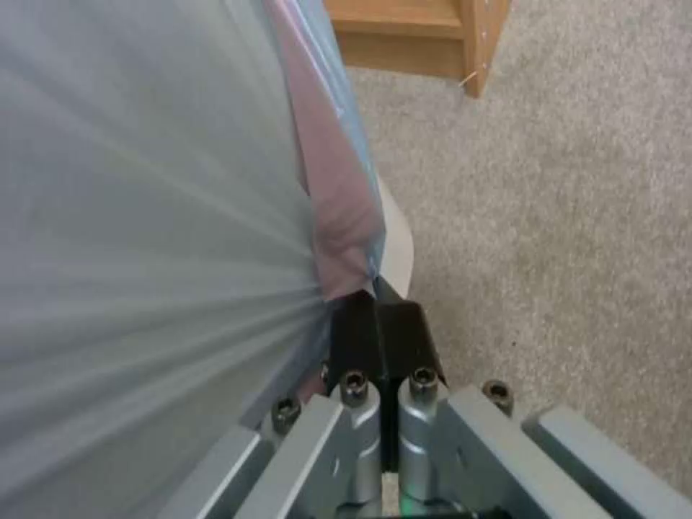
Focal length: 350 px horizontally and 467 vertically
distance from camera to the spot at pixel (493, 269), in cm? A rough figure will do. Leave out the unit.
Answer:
33
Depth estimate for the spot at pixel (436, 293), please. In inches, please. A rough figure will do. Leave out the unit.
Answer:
13
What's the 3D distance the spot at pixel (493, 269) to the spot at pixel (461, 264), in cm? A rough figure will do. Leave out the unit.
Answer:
3
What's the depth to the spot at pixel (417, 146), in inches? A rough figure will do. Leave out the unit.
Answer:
16
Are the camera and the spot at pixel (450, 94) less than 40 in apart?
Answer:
yes
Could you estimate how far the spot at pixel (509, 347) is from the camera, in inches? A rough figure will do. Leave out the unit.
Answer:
12
